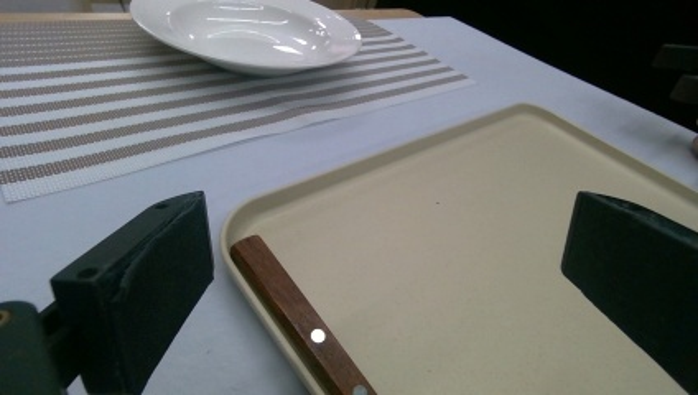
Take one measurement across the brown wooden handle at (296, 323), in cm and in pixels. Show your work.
Physical size ≈ 1.5 cm
Edges: (285, 332), (314, 311)
Apparent size = √((314 - 285)² + (332 - 311)²) = 36 px
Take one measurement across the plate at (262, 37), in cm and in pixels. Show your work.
Physical size ≈ 18.9 cm
Edges: (155, 37), (359, 37)
Apparent size = 359 - 155 = 204 px
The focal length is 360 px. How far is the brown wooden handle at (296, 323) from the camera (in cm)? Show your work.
Distance = focal length × physical size / apparent size = 360 × 1.5 / 36 = 15.0 cm
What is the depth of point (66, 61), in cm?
28.3
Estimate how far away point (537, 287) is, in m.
0.214
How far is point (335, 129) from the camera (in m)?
0.298
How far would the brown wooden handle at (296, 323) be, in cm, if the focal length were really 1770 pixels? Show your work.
Distance = focal length × physical size / apparent size = 1770 × 1.5 / 36 = 73.8 cm
